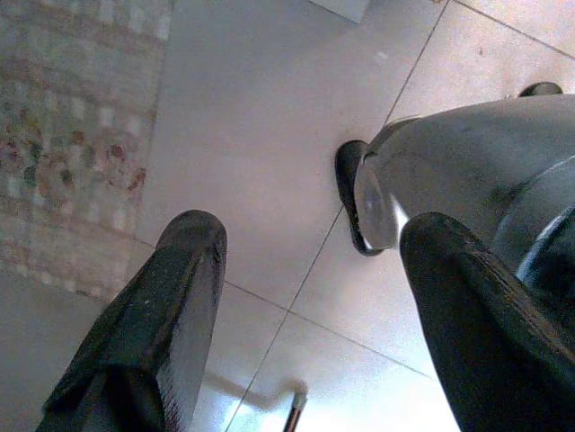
camera depth of the point at 481,268 (centimeters) = 7
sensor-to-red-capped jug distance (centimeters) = not visible
